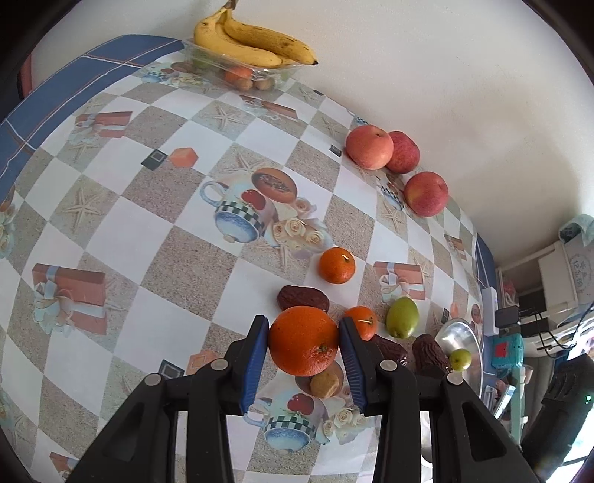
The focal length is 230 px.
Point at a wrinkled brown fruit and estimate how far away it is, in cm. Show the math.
Location: (303, 297)
Opposite edges: (276, 297), (329, 300)
Apparent size = sqrt((329 - 276)**2 + (300 - 297)**2) = 53 px
Physical size ~ 4.4 cm
Distance = focal length * physical size / apparent size = 230 * 4.4 / 53 = 19.1 cm
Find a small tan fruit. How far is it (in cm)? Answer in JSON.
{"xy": [326, 383], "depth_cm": 17.1}
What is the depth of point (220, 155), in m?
0.211
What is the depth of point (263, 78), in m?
0.236
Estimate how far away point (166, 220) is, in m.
0.169
